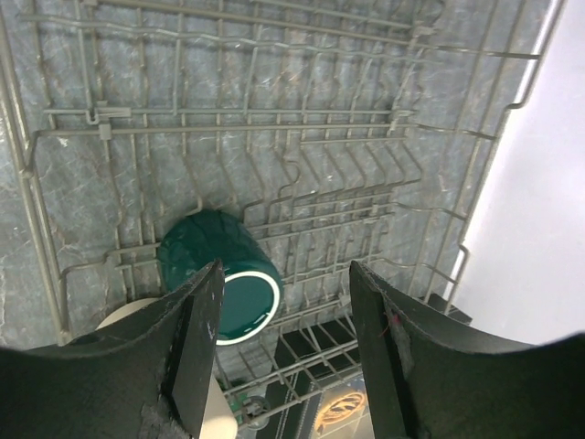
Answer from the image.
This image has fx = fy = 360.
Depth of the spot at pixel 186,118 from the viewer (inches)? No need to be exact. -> 11
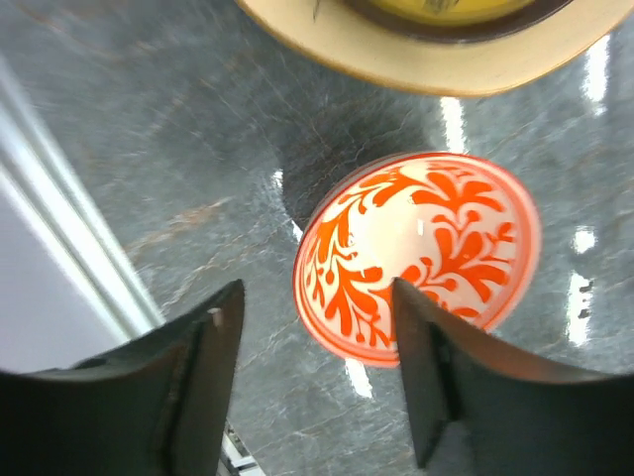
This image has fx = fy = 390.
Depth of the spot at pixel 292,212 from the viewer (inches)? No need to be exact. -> 9
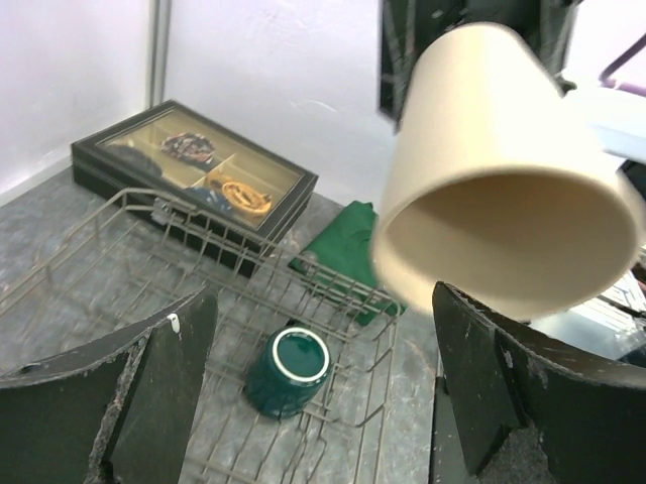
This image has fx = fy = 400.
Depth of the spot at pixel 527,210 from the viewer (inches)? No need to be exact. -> 7
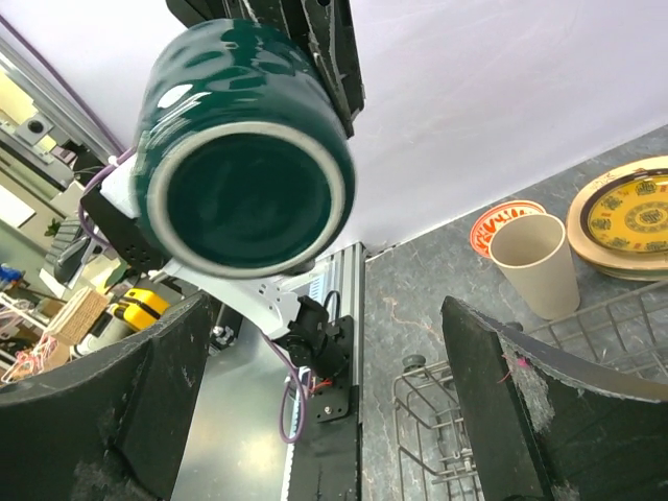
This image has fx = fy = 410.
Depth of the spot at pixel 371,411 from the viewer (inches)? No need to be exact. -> 24
